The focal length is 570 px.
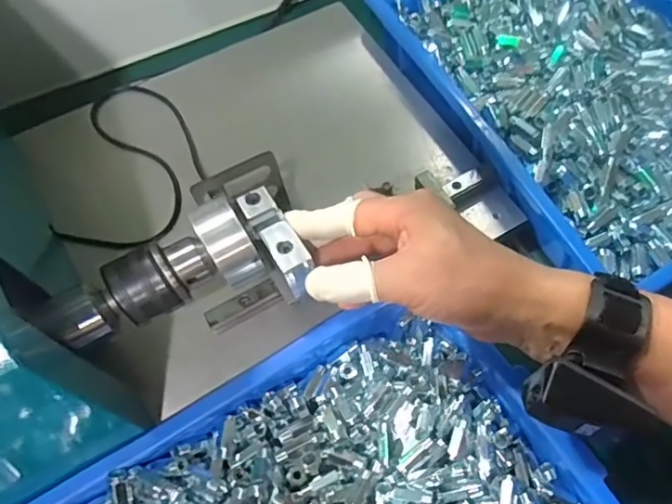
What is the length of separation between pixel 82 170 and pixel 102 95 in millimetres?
72

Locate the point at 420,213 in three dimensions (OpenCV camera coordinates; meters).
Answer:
(0.050, -0.020, 0.321)

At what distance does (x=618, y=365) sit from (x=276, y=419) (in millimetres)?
221

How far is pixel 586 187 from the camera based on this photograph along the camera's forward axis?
0.441m

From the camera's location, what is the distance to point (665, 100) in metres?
0.451

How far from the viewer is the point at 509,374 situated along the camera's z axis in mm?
355

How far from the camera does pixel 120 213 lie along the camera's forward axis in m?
0.476

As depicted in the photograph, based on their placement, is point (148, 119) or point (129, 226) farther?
point (148, 119)

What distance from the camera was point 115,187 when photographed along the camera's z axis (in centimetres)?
49.1

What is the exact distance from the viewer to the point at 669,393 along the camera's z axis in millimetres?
289

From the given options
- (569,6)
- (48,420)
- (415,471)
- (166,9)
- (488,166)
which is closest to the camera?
(415,471)

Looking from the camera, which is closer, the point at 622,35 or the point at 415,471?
the point at 415,471

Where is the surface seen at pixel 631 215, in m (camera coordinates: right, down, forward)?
(0.237, -0.030, 0.427)

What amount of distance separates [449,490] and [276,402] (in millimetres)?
128

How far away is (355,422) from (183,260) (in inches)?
5.74

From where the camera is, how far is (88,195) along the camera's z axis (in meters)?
0.490

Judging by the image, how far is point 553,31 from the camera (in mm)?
490

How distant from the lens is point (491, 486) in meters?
0.339

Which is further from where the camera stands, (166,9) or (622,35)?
(166,9)

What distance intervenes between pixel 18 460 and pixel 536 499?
0.324 metres

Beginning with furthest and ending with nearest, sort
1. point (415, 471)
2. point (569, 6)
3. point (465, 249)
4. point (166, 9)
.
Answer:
point (166, 9) > point (569, 6) > point (415, 471) > point (465, 249)

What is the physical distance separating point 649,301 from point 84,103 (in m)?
0.464

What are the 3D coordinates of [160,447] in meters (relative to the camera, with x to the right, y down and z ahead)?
(-0.107, 0.125, 0.372)
